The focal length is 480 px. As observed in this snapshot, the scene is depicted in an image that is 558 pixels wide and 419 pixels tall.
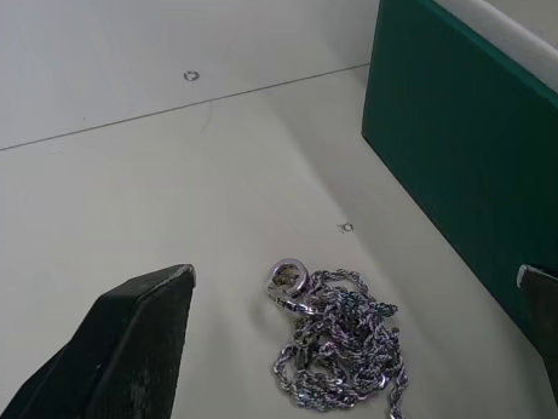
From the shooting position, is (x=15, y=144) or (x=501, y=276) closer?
(x=501, y=276)

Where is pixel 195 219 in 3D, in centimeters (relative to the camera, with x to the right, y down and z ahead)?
(-2.5, 0.3, 14.9)

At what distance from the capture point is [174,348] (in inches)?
3.50

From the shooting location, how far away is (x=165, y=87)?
19.8 cm

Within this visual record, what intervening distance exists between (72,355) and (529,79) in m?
0.10

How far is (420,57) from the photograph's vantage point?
132mm

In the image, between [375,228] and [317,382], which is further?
[375,228]

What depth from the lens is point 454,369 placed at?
0.374 feet

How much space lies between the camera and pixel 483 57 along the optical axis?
0.361ft

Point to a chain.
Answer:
(340, 344)

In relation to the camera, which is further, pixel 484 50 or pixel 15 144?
pixel 15 144

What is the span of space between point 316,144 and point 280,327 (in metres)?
0.07

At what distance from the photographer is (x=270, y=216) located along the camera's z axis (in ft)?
0.49

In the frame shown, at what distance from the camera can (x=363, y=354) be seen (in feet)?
0.37

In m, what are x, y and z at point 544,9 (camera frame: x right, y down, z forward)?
(0.089, -0.068, 0.157)

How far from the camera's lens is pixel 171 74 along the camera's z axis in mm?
204

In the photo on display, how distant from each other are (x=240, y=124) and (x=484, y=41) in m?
0.09

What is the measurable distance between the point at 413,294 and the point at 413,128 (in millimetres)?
50
